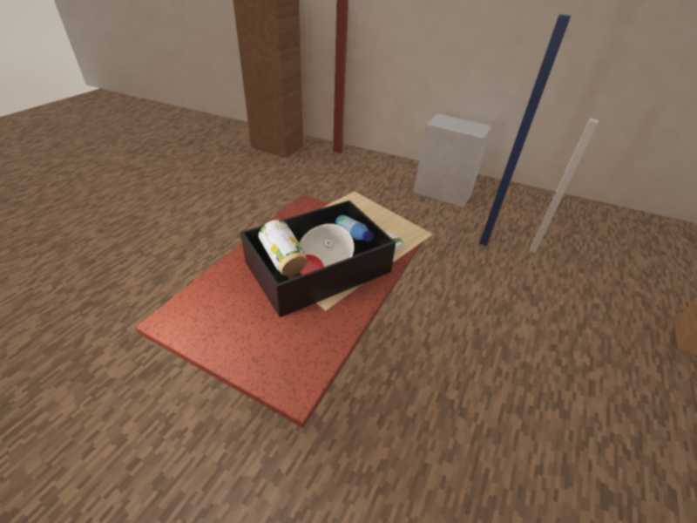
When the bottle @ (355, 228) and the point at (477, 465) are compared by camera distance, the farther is the point at (477, 465).
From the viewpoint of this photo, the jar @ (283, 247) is 1.02m away.
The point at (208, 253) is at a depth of 2.51m.
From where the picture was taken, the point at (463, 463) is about 1.60m away.
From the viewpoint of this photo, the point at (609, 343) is 2.11m away.
